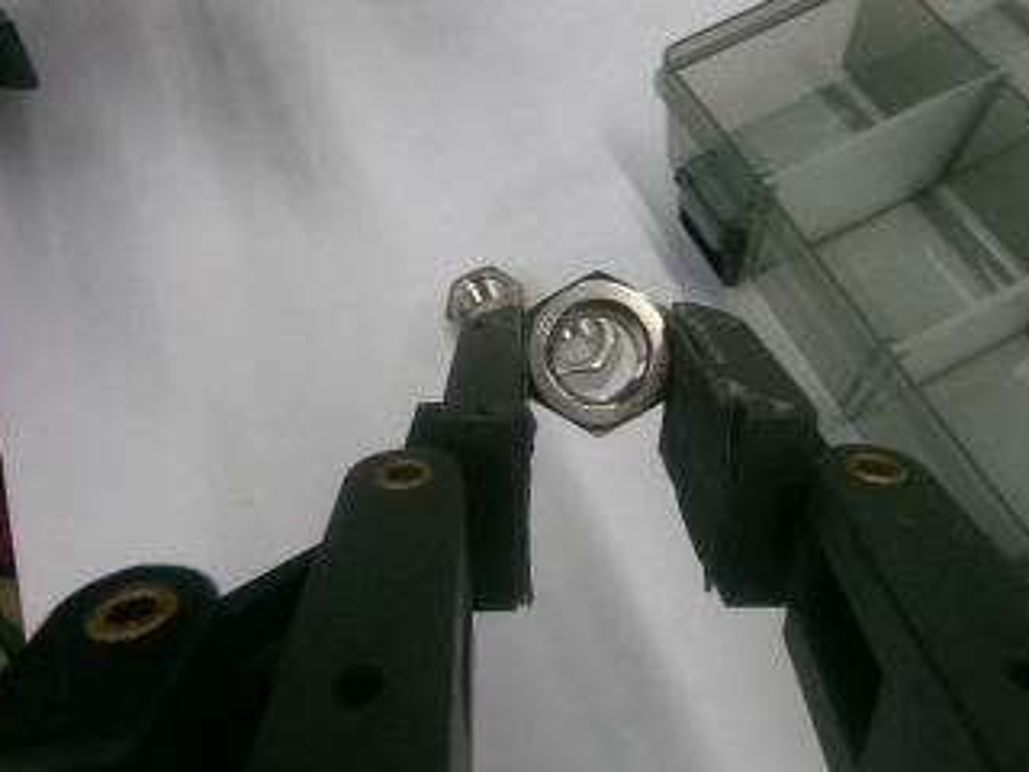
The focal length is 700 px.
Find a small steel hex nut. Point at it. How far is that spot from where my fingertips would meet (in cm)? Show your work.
Where the fingertips would meet: pixel (603, 439), depth ≈ 11.2 cm
Small steel hex nut: pixel (599, 297), depth ≈ 9.6 cm
Forward = object depth - fingertip depth = 9.6 - 11.2 = -1.6 cm
Right of the fingertips ≈ -0.2 cm
Down from the fingertips ≈ -2.1 cm
Distance = √(forward² + right² + down²) = √((-1.6)² + (-0.2)² + (-2.1)²) = 2.6 cm
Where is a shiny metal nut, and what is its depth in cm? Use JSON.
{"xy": [487, 291], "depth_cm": 19.7}
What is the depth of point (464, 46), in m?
0.251
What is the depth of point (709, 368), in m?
0.086
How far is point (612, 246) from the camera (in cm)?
20.9
